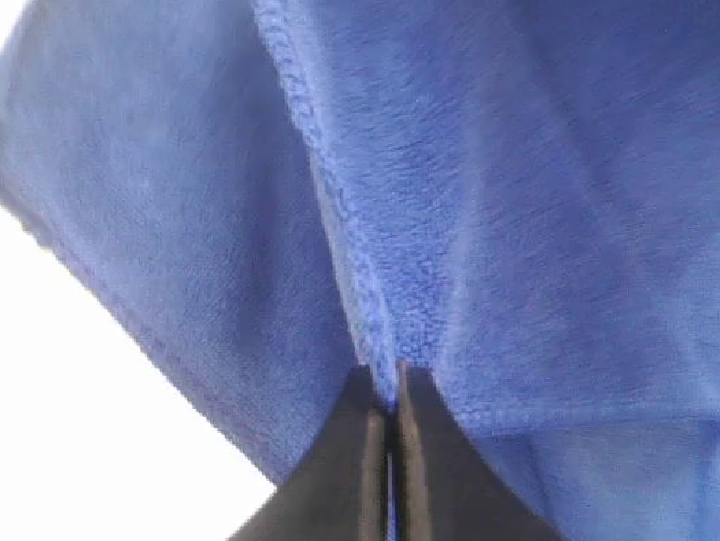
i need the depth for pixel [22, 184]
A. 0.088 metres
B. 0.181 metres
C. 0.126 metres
B
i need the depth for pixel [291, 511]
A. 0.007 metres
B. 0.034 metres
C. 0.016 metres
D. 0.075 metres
D
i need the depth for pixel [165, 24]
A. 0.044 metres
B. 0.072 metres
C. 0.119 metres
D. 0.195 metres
D
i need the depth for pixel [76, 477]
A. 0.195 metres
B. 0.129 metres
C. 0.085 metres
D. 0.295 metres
A
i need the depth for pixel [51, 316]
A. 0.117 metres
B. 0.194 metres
B
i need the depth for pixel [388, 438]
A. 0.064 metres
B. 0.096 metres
B
